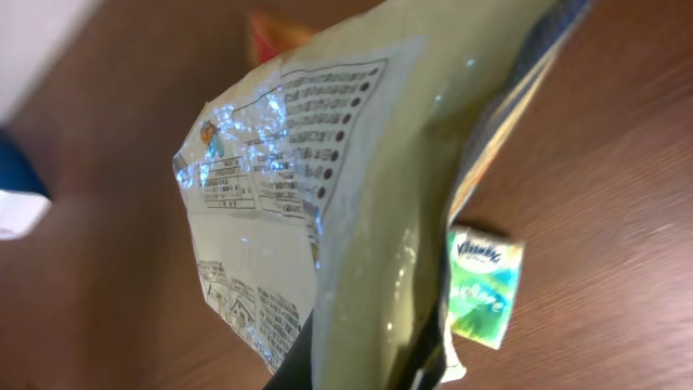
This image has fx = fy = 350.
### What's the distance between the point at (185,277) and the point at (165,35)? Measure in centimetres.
Approximately 25.8 centimetres

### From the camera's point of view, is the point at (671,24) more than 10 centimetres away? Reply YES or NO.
YES

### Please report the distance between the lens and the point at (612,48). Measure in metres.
Approximately 0.237 metres

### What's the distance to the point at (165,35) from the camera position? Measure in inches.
Approximately 14.5 inches

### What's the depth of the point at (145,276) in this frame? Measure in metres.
Approximately 0.392 metres

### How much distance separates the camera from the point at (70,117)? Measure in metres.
Approximately 0.422 metres

